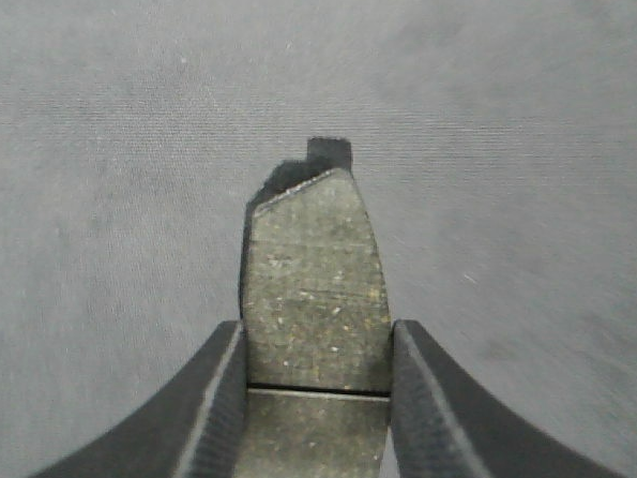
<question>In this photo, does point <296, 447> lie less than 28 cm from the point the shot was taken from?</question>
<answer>yes</answer>
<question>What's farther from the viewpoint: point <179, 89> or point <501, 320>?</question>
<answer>Farther: point <179, 89></answer>
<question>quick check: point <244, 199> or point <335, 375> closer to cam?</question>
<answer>Point <335, 375> is nearer.</answer>
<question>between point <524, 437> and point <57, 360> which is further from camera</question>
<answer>Point <57, 360> is the more distant one.</answer>
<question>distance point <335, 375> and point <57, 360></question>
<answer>approx 22.0 cm</answer>
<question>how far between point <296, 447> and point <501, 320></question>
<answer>Somewhere around 18.0 cm.</answer>
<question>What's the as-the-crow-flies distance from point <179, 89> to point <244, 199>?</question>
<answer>9.6 cm or so.</answer>
